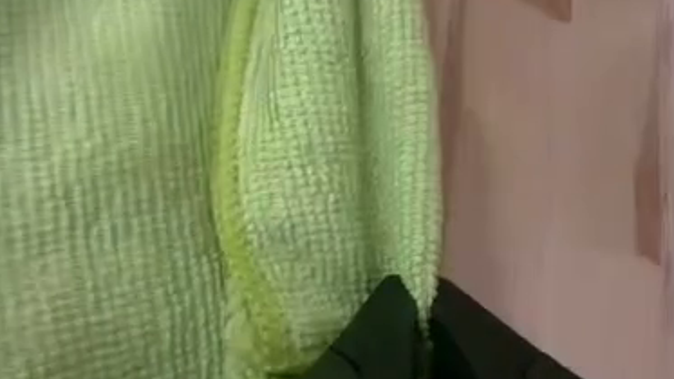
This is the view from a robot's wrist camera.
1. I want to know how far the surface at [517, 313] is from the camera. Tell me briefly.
Estimated at 122 mm.
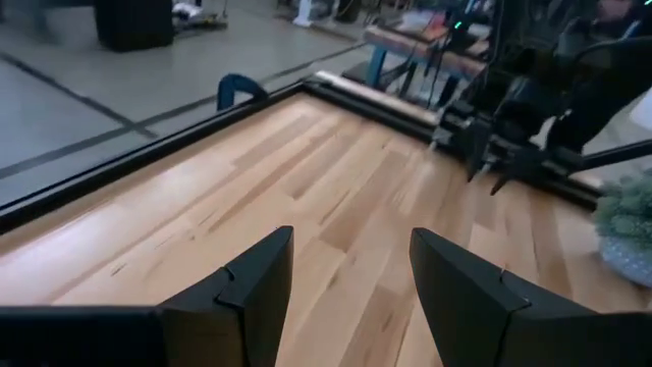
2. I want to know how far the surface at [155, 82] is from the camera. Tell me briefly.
Estimated at 2368 mm.
